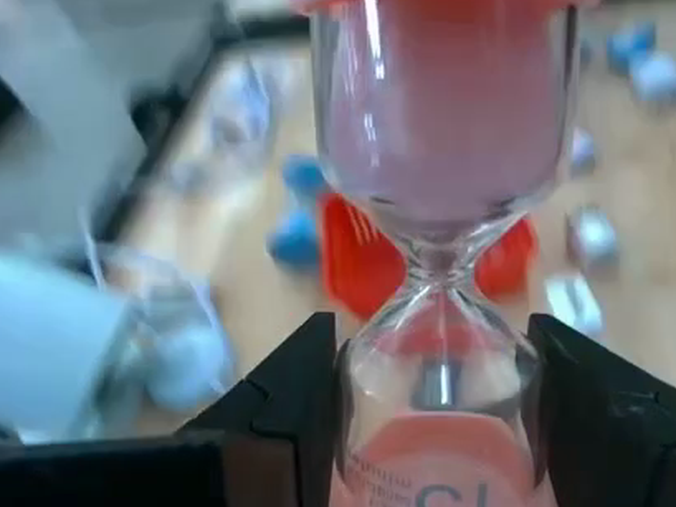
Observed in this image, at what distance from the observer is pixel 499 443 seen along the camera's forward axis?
7.1 cm

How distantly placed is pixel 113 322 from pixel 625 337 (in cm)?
34.7

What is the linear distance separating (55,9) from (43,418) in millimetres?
3873

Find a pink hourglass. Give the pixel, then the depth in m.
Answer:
(437, 240), 0.075 m

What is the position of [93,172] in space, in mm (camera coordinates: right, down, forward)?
(-977, -328, 2271)

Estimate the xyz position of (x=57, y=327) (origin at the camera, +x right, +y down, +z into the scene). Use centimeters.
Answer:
(-17.3, 4.6, 35.3)

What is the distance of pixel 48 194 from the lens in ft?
7.440

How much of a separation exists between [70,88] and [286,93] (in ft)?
8.382

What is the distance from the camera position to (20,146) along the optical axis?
2.567 metres

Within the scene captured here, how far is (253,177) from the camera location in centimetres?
57.8

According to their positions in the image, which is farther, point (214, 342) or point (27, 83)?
point (27, 83)

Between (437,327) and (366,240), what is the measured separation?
37.8cm

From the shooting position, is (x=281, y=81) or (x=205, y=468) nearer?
(x=205, y=468)

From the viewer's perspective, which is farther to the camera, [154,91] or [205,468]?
[154,91]

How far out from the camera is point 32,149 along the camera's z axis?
2519 mm

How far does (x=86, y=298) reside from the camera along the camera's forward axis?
37.4cm

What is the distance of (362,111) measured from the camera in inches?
2.80

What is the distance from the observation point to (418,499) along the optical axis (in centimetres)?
7.3
